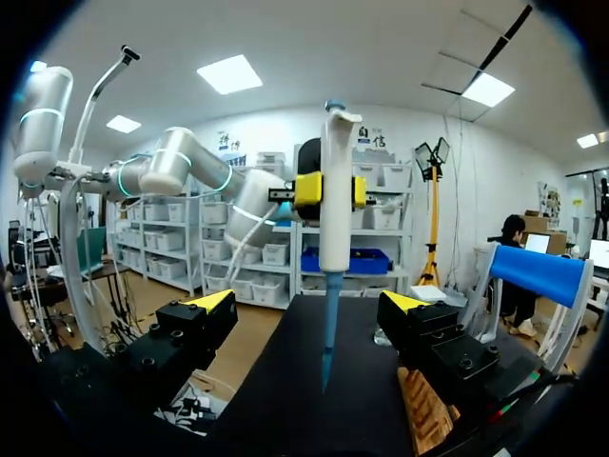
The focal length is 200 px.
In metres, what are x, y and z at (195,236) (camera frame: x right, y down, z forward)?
(-1.551, 0.199, 2.446)

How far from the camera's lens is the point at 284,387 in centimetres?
27.7

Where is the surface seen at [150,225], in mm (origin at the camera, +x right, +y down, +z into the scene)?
(-2698, 53, 2660)

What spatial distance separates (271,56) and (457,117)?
2697 mm

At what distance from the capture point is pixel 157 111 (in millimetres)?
2122

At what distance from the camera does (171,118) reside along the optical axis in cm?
244.7

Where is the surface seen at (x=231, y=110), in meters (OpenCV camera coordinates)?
(-1.168, -1.686, 2.558)

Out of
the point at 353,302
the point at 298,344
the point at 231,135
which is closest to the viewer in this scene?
the point at 298,344

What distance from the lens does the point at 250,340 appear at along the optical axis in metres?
1.48

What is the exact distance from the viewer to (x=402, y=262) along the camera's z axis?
2163 millimetres

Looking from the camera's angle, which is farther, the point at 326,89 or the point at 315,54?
the point at 326,89

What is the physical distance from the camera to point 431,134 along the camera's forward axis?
7.222 ft

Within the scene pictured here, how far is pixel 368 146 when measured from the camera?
2.35 metres

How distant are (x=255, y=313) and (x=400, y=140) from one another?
2.74 meters

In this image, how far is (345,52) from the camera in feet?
4.60

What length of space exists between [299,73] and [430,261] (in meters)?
2.40

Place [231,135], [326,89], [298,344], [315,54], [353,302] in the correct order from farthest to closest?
1. [231,135]
2. [326,89]
3. [315,54]
4. [353,302]
5. [298,344]

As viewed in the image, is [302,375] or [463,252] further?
[463,252]

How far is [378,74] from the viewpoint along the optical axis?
1688mm

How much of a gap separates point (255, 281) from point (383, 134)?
2.39 metres

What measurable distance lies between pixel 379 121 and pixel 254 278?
252.9cm

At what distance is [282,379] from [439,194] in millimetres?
2651

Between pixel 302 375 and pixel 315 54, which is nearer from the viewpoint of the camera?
pixel 302 375
